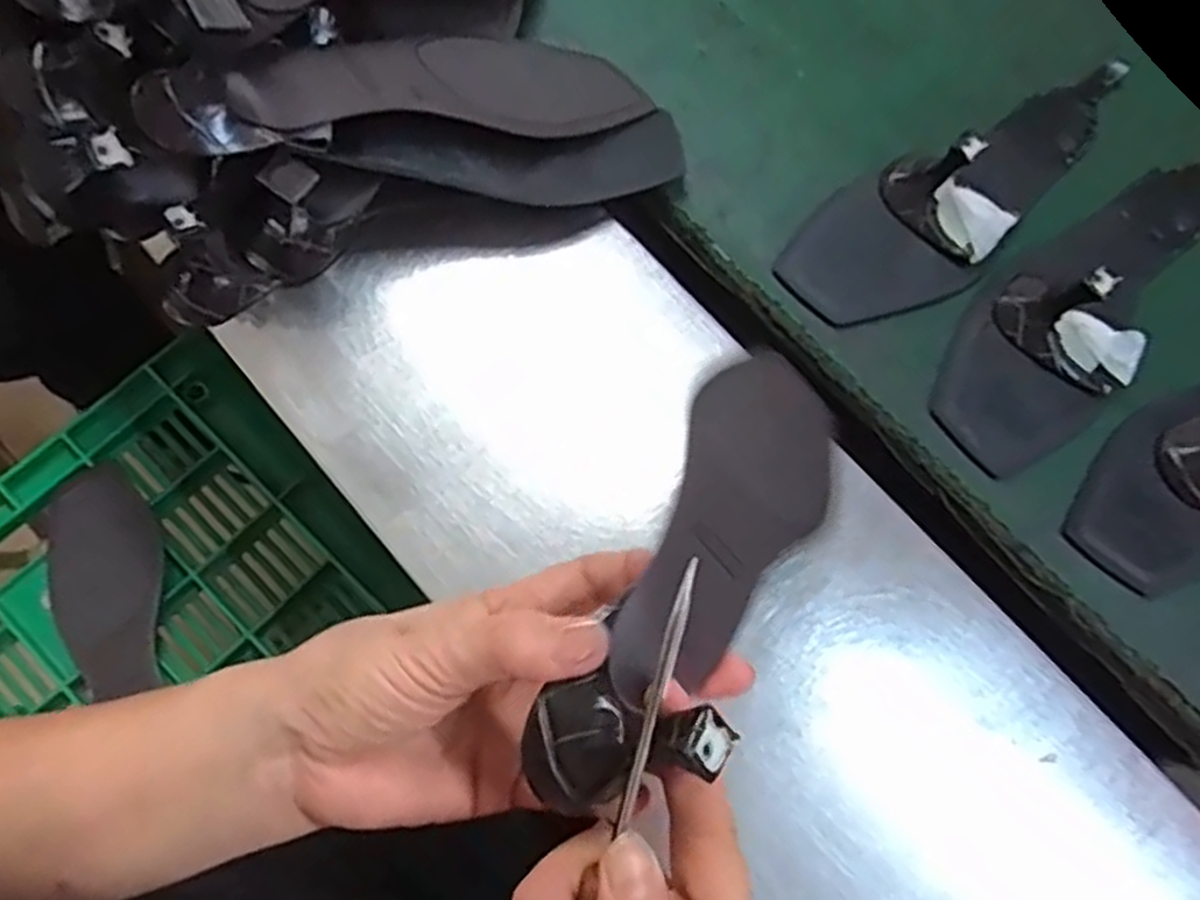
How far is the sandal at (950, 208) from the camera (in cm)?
46.6
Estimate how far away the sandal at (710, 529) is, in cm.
31.5
